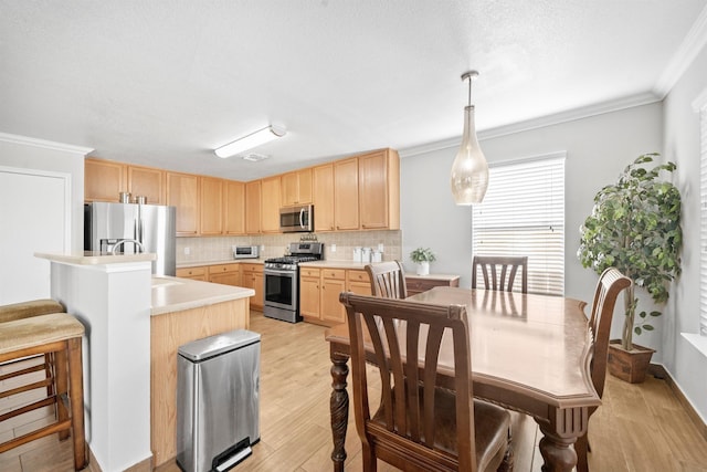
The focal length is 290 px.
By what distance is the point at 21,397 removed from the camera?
7.27 feet

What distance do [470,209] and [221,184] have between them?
4.34 m

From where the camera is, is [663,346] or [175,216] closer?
[663,346]

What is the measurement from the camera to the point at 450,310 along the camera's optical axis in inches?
32.9

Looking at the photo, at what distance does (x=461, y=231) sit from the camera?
11.7 ft

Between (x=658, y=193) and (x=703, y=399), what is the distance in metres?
1.42

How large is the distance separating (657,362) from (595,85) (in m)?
2.39

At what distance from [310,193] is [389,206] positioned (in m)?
1.45

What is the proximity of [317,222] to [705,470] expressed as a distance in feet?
13.6

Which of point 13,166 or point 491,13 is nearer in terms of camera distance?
point 491,13

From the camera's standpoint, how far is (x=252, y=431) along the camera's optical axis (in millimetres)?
1706

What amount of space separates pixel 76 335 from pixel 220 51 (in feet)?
5.85

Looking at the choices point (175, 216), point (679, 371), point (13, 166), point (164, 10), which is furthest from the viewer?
point (175, 216)

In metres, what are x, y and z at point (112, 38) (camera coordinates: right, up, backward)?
(-1.39, 1.14, -1.66)

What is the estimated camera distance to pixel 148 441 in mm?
1499

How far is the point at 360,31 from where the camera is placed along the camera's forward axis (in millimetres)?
1645

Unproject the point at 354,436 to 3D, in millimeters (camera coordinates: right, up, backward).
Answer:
(3, -1255, -1816)

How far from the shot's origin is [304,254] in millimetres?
5109

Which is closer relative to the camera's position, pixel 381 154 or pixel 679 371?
pixel 679 371

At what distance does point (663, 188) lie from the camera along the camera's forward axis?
215cm

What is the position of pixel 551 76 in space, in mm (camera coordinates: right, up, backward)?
(1474, 1182, -2150)

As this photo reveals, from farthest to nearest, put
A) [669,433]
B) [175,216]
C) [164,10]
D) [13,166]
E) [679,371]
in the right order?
1. [175,216]
2. [13,166]
3. [679,371]
4. [669,433]
5. [164,10]

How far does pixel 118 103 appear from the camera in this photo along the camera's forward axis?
2.45 meters
